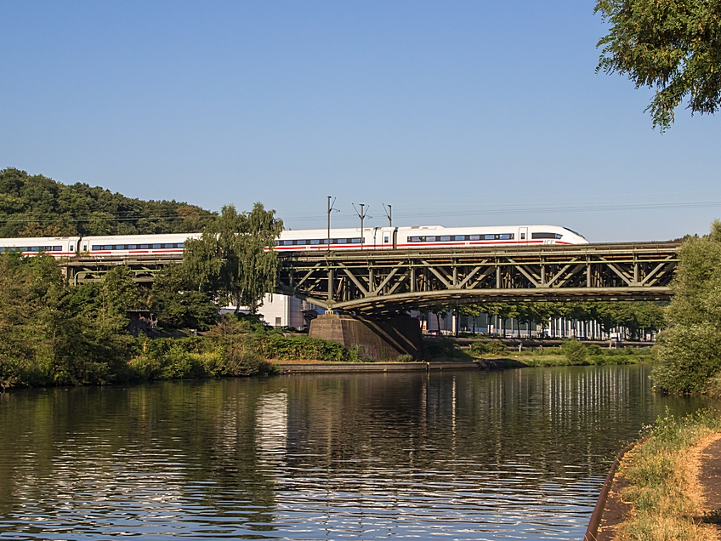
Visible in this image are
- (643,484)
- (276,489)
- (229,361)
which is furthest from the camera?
(229,361)

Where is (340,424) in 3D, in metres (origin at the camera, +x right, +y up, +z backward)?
(-0.73, -5.61, -35.06)

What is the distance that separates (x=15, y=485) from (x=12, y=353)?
30518 millimetres

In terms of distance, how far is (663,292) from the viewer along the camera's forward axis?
66.9 metres

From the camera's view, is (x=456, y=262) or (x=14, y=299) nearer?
(x=14, y=299)

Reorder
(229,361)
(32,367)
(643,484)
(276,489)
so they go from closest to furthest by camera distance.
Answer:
(643,484)
(276,489)
(32,367)
(229,361)

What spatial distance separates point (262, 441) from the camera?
96.8 feet

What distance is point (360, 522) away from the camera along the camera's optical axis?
57.1ft

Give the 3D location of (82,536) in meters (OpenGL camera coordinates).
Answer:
(-4.63, -4.41, -15.96)

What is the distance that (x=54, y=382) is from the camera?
172ft

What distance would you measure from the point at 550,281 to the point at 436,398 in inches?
1009

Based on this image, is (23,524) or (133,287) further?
(133,287)

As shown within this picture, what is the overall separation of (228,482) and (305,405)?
22.7 m

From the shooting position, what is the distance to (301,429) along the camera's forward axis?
33031mm

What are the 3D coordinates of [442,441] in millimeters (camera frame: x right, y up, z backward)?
(2531, -5291, -29873)

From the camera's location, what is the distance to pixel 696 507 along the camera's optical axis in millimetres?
14053

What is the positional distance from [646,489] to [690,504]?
149 cm

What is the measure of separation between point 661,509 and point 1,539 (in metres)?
10.3

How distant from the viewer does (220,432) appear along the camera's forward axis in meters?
31.5

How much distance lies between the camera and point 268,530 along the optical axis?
1659cm

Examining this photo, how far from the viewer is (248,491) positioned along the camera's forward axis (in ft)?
66.3

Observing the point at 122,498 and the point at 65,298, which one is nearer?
the point at 122,498

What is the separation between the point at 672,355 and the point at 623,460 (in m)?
21.1
